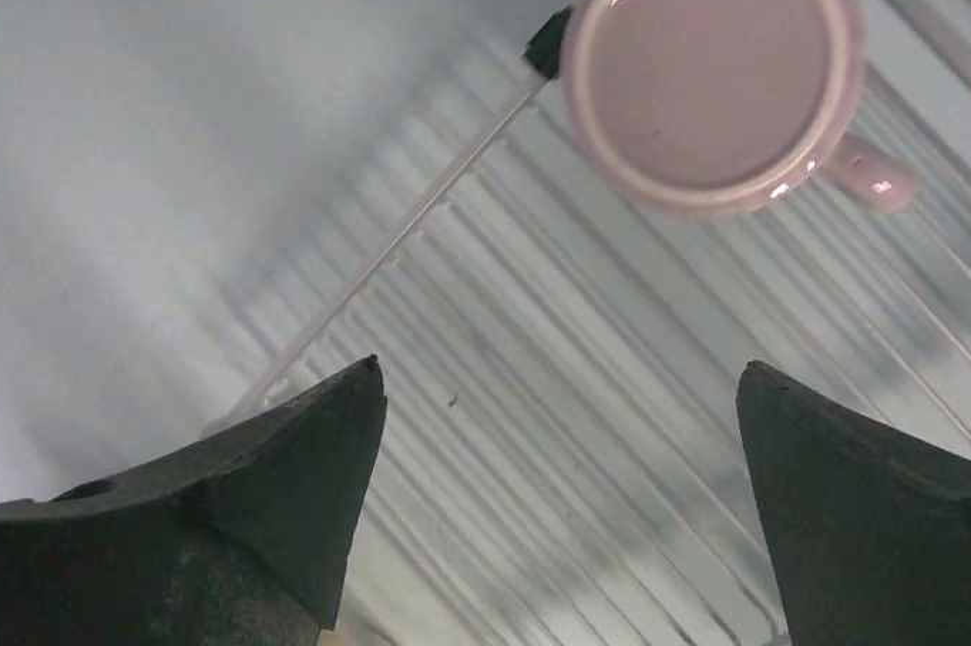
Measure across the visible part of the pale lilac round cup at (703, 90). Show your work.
Actual span ≈ 9.8 cm
Edge pixels: (567, 90), (860, 90)
Span in pixels = 860 − 567 = 293 px
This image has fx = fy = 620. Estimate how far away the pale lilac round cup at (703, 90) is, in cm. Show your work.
Distance = focal length × actual span ÷ span in pixels = 620 × 9.8 ÷ 293 = 20.7 cm
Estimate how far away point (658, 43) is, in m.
0.21
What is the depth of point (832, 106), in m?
0.20
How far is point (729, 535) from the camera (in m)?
0.38
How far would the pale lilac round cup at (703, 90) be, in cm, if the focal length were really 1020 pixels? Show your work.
Distance = focal length × actual span ÷ span in pixels = 1020 × 9.8 ÷ 293 = 34.1 cm
